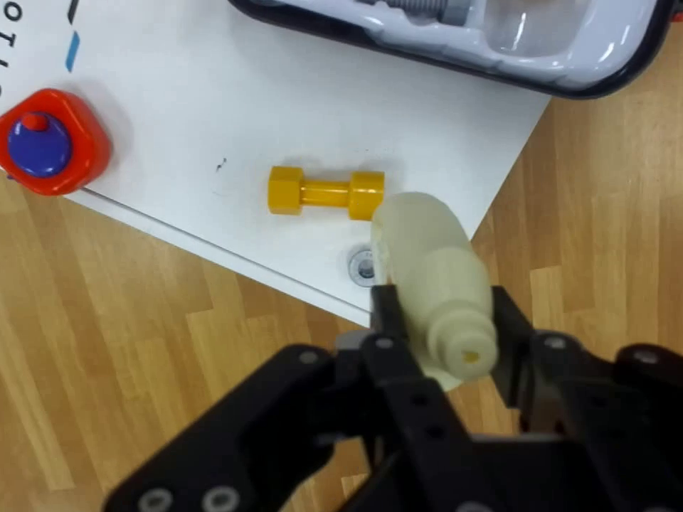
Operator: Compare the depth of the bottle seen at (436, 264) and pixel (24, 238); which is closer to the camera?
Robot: bottle seen at (436, 264)
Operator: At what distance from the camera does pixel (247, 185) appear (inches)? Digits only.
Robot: 12.7
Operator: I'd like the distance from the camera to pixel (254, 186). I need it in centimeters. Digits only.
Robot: 32.1
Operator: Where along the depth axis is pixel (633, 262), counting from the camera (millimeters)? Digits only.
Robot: 440
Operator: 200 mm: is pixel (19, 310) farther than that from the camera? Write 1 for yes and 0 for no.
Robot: 1
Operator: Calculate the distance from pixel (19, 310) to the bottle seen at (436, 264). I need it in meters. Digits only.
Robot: 0.449
